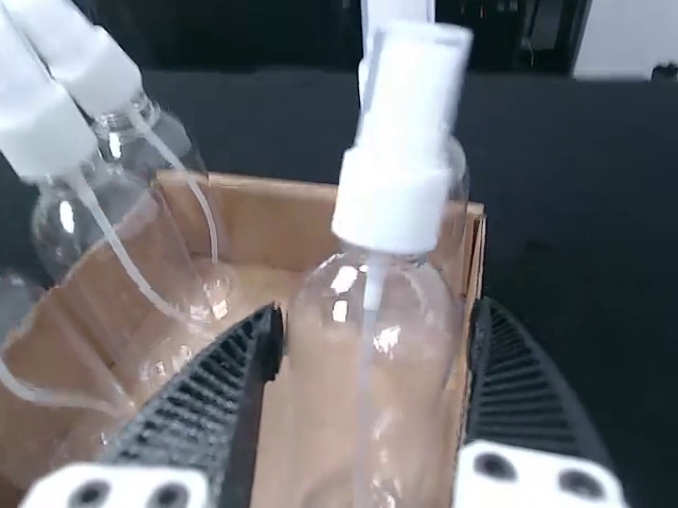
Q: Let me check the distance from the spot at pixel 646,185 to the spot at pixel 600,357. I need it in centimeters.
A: approx 12.0 centimeters
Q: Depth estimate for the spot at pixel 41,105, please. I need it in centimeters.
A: Approximately 11.7 centimeters.
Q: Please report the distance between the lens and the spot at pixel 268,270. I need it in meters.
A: Close to 0.248 meters.
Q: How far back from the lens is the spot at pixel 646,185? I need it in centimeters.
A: 26.0 centimeters or so.
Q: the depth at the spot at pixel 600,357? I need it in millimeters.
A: The spot at pixel 600,357 sits about 192 millimeters away.
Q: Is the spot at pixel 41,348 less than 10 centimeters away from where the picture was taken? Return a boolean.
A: False
